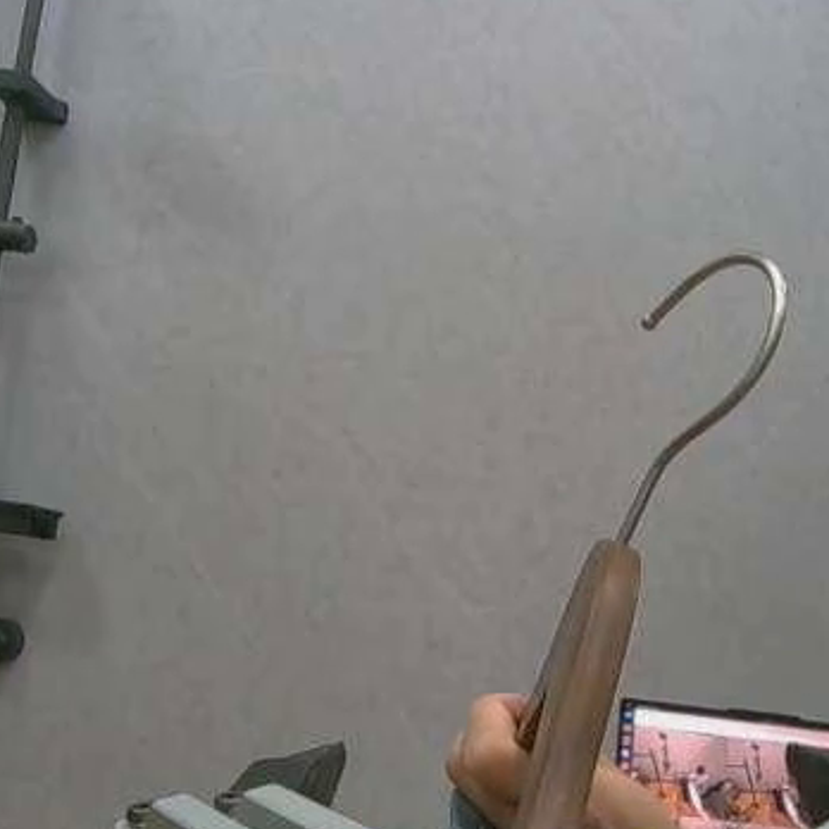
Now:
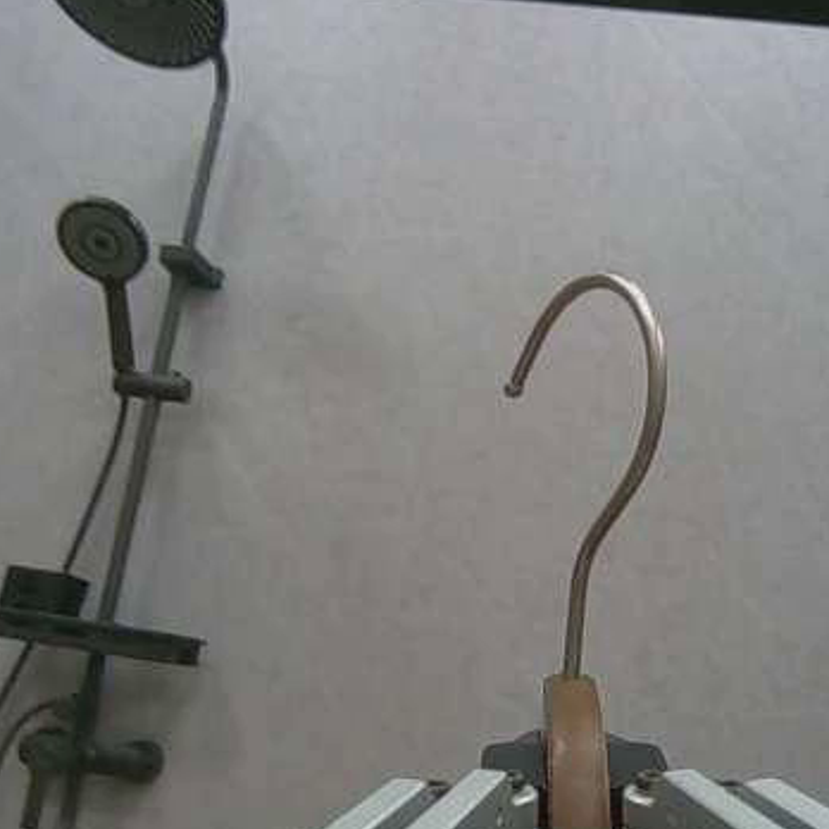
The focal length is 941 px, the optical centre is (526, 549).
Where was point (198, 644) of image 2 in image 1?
[56, 516]
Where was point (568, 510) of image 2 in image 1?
[450, 375]
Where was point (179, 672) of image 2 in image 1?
[36, 546]
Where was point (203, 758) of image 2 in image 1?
[67, 636]
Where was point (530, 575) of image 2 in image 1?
[410, 443]
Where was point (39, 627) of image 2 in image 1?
out of view
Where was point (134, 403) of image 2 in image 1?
out of view
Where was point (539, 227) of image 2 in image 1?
[420, 66]
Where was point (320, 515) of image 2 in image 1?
[185, 379]
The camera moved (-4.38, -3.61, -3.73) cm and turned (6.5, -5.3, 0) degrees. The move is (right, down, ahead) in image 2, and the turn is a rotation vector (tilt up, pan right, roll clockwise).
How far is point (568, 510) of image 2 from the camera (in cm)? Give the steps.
In image 1: (450, 375)
Lens distortion: small
Corrected for the turn = (450, 375) rotated by (-6.5, 5.3, 0) degrees = (538, 484)
Shift in x = 538 - 568 = -30 px
Pixels from centre = 538 - 526 = 12 px
Depth = (focal length * move right - pixels from centre * move ahead) / shift = (941 * (-4.38) - 12 * (-3.73)) / (-30) = (-4121.58 - (-44.76)) / (-30) = -4076.82 / (-30) = 135.9 cm
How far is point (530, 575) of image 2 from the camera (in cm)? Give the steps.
In image 1: (410, 443)
Lens distortion: small
Corrected for the turn = (410, 443) rotated by (-6.5, 5.3, 0) degrees = (498, 551)
Shift in x = 498 - 530 = -32 px
Pixels from centre = 498 - 526 = -28 px
Depth = (focal length * move right - pixels from centre * move ahead) / shift = (941 * (-4.38) - (-28) * (-3.73)) / (-32) = (-4121.58 - 104.44) / (-32) = -4226.02 / (-32) = 132.1 cm
